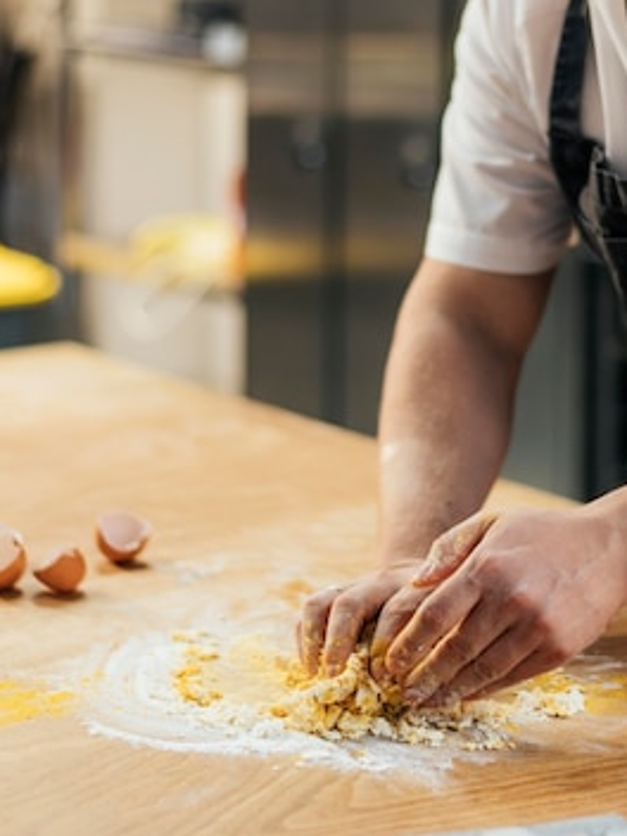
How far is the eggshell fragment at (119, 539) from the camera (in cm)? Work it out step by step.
Edges: (123, 511), (123, 567)
Actual size ≈ 5.5 cm
Size in the image = 567 - 511 = 56 px
Focal length ≈ 2080 px
Distance from the camera = focal length × actual size / size in the image = 2080 × 5.5 / 56 = 204.3 cm
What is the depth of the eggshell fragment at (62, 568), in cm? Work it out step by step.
Edges: (32, 572), (86, 571)
Actual size ≈ 5.1 cm
Size in the image = √((86 - 32)² + (572 - 571)²) = 54 px
Distance from the camera = focal length × actual size / size in the image = 2080 × 5.1 / 54 = 196.4 cm
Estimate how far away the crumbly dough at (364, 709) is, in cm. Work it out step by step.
Edges: (175, 670), (578, 714)
Actual size ≈ 32.6 cm
Size in the image = √((578 - 175)² + (714 - 670)²) = 405 px
Distance from the camera = focal length × actual size / size in the image = 2080 × 32.6 / 405 = 167.4 cm
